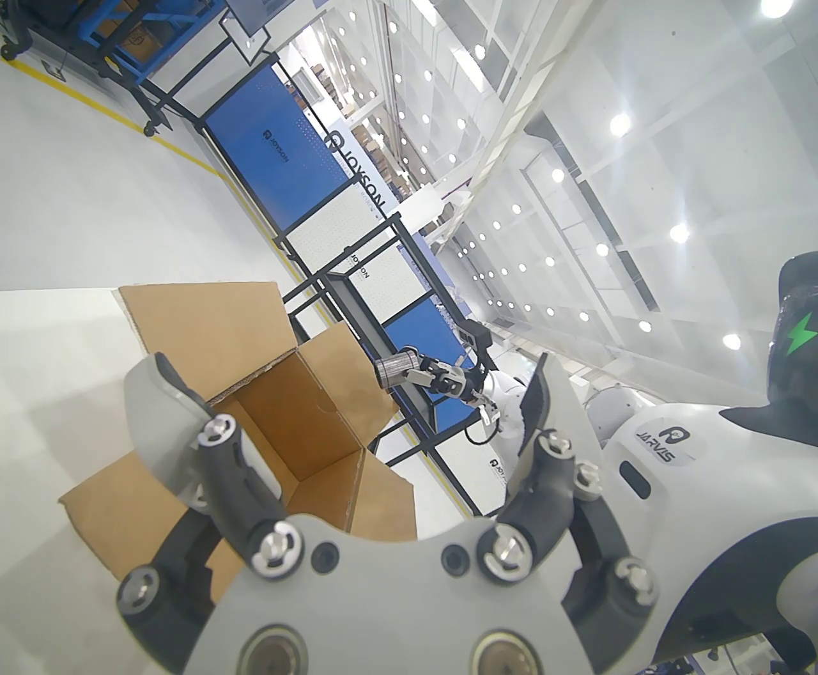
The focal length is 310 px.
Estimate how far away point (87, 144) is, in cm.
147.5
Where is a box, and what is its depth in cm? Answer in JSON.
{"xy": [310, 406], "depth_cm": 56.7}
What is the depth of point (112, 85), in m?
2.013
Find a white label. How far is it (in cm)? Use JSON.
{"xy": [666, 439], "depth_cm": 38.7}
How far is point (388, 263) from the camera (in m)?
3.159
